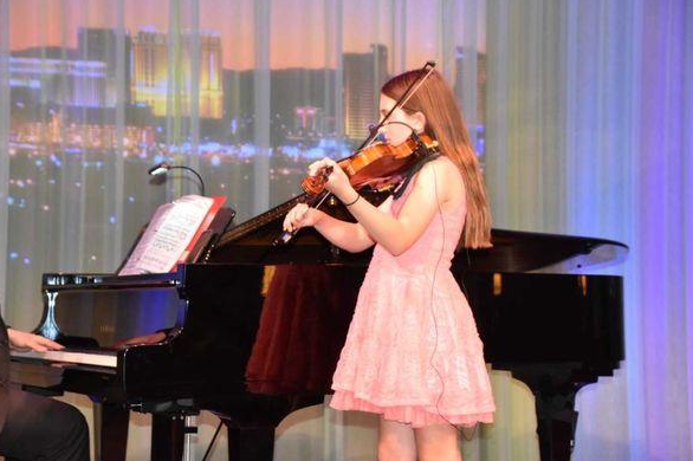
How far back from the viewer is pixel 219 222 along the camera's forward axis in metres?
6.64

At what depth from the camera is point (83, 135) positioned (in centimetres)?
1001

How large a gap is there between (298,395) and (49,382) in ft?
3.47

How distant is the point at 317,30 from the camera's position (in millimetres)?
10696

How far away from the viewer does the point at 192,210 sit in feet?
23.0

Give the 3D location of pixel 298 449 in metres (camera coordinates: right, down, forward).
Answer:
(-0.25, 1.13, 10.34)

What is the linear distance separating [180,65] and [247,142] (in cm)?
54

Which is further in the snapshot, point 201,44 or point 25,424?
point 201,44

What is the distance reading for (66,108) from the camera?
9.99 meters

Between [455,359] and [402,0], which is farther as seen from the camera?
[402,0]

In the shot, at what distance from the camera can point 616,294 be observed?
785 cm

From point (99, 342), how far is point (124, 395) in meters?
1.35

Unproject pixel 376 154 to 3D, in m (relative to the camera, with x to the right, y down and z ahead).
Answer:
(0.08, -0.21, 5.57)

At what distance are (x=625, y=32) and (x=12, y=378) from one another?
17.3 ft

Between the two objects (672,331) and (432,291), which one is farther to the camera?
(672,331)

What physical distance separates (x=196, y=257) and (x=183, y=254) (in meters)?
0.64

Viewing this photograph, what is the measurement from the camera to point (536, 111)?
11030 mm

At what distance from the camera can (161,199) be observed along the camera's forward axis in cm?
1016

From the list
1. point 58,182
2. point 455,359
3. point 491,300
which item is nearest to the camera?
point 455,359

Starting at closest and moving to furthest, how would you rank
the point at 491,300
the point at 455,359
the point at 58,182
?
the point at 455,359 < the point at 491,300 < the point at 58,182

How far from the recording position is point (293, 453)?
10.3 meters

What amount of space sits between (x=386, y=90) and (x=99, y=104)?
4563 mm

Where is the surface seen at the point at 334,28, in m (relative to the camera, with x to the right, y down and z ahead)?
(-0.07, -1.07, 10.67)
